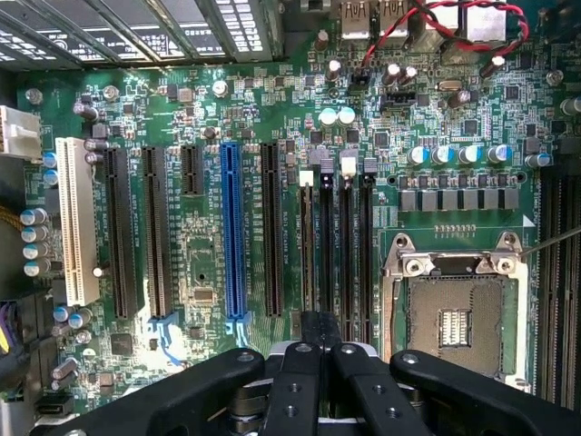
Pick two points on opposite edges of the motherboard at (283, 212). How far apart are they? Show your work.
Physical span ~ 26.9 cm
Edges: (42, 224), (539, 201)
Span in the image = sqrt((539 - 42)**2 + (224 - 201)**2) = 498 px
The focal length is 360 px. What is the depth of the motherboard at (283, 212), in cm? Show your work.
Depth = focal length * physical span / span in the image = 360 * 26.9 / 498 = 19.4 cm
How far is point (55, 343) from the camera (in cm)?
19.9
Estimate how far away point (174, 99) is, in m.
0.189
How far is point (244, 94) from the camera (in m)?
0.188
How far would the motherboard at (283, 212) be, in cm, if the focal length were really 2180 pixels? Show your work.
Depth = focal length * physical span / span in the image = 2180 * 26.9 / 498 = 117.8 cm
